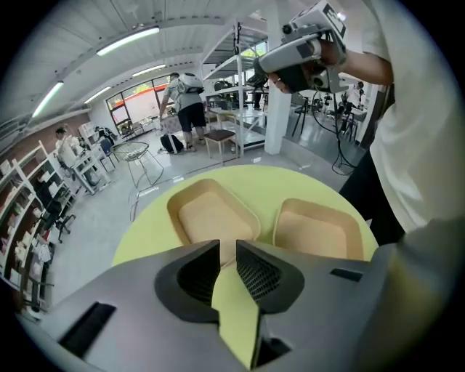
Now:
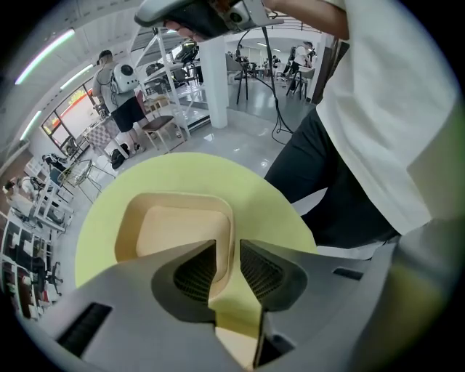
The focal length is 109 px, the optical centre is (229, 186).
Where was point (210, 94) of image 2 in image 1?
[271, 122]
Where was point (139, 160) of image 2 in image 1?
[190, 160]
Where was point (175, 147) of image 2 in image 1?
[227, 160]
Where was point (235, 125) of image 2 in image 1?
[286, 154]
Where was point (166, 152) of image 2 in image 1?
[218, 162]
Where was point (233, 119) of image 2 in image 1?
[286, 148]
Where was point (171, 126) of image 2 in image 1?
[228, 141]
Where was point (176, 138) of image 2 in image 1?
[230, 153]
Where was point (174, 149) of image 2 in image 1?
[226, 162]
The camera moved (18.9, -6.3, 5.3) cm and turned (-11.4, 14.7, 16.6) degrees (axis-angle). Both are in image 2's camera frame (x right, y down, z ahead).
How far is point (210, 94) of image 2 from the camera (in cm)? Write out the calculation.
Match in image 1: (271, 122)
Lens distortion: too large to triangulate
Estimated depth ≈ 121.9 cm
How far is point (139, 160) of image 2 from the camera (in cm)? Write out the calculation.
Match in image 1: (190, 160)
Lens distortion: too large to triangulate
Estimated depth ≈ 141.3 cm
